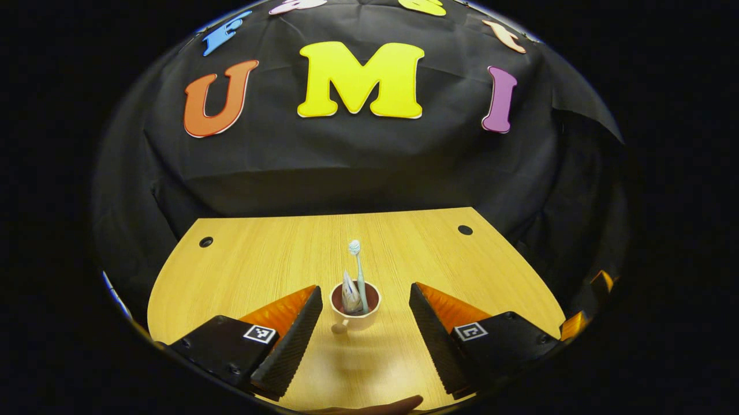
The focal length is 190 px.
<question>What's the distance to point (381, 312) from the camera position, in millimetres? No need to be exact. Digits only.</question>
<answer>293</answer>
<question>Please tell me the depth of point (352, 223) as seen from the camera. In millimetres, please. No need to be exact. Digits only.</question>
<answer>545</answer>
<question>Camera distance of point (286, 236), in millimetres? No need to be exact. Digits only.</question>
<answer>473</answer>
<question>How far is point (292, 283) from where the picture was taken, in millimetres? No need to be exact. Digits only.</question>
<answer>337</answer>
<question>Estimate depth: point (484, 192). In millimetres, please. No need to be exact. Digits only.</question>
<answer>619</answer>
